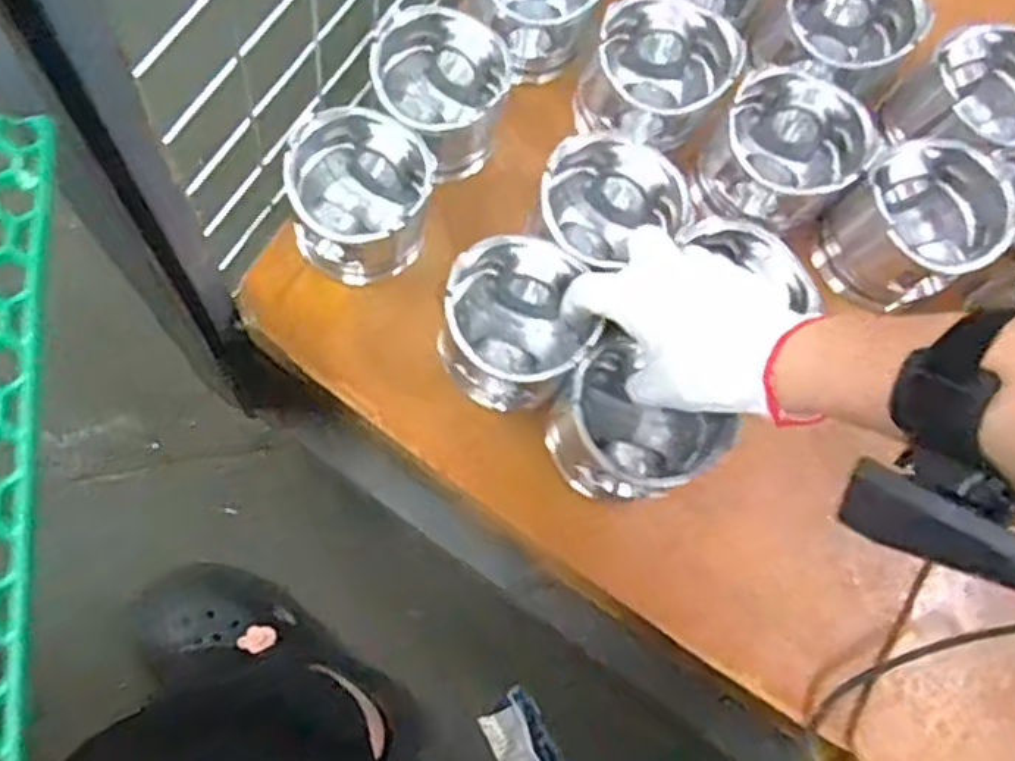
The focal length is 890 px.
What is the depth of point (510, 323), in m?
0.521
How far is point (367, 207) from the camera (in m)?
0.540
